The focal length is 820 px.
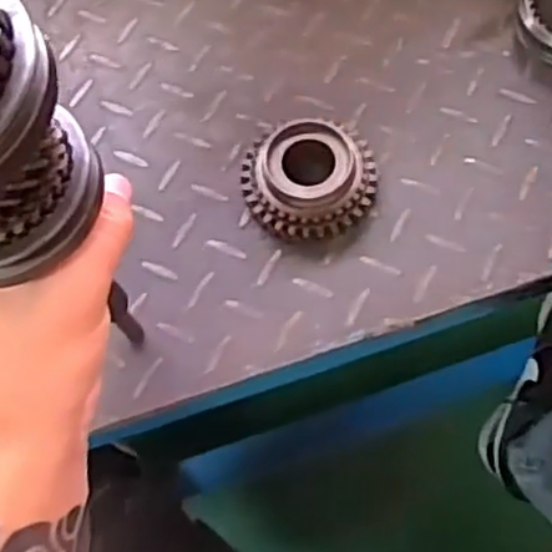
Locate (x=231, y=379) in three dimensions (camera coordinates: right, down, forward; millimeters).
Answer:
(-23, 53, 444)

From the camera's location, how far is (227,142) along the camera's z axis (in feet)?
1.635

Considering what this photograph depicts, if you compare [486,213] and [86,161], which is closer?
[86,161]

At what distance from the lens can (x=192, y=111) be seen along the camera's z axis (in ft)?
1.671

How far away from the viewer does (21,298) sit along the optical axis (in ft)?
0.999

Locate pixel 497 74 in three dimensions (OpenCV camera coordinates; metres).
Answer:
(0.141, -0.128, 0.502)

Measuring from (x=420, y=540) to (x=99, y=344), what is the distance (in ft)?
2.646

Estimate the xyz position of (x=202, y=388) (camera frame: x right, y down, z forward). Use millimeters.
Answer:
(-39, 58, 449)

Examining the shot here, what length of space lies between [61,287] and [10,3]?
0.355 ft

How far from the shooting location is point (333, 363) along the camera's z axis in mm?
457

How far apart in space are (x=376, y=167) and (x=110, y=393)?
197 mm

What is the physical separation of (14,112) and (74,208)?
63 millimetres

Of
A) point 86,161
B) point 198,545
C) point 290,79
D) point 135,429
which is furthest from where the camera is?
point 198,545

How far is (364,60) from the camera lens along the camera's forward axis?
1.673 feet

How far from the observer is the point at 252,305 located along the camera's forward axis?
46.1 cm

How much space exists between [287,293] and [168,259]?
0.232 ft

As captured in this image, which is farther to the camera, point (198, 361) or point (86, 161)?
point (198, 361)

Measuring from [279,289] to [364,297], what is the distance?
4.8 cm

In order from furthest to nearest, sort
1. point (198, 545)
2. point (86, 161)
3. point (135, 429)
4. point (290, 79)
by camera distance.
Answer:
point (198, 545), point (290, 79), point (135, 429), point (86, 161)

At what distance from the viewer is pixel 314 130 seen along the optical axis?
0.465 m

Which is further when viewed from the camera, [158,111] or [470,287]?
[158,111]

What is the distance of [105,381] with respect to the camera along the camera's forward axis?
1.463 ft

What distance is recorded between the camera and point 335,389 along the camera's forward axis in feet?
3.050
